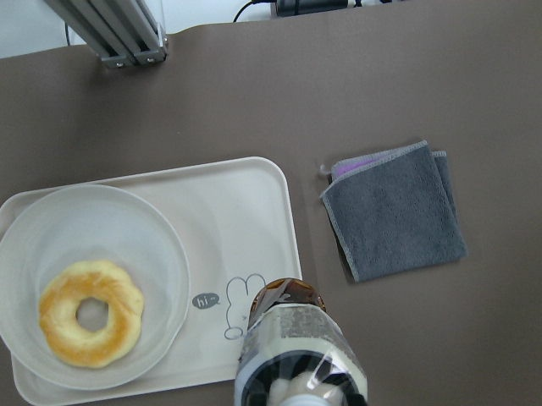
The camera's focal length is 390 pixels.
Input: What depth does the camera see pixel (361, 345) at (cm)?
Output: About 41.2 centimeters.
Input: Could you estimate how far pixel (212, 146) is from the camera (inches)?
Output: About 16.6 inches.
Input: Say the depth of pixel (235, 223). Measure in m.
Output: About 0.416 meters.
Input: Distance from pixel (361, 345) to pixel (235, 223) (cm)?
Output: About 18.4 centimeters.
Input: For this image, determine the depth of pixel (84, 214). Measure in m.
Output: About 0.410 meters.
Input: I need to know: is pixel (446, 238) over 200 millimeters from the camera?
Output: Yes.
